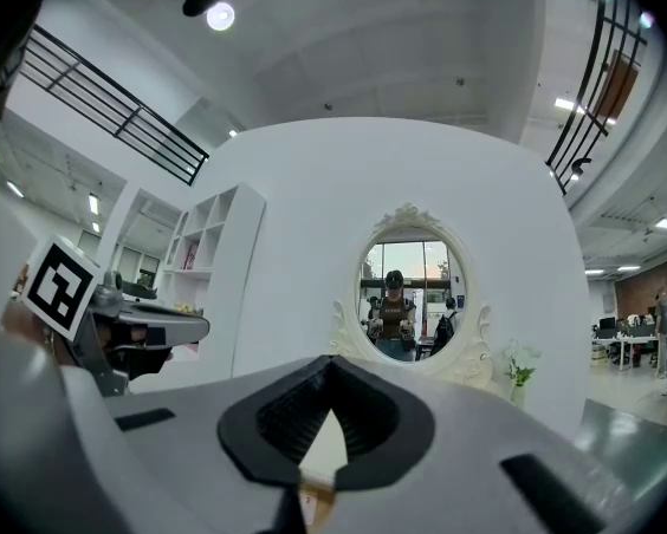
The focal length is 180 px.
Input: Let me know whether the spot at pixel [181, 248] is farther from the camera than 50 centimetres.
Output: Yes.
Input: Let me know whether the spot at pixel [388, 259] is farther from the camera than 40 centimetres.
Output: Yes.
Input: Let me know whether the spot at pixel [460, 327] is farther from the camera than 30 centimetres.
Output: Yes.
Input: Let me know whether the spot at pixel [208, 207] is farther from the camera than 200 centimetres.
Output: No.
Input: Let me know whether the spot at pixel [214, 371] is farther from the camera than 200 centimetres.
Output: No.
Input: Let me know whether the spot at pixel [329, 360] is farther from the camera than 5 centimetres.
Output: Yes.
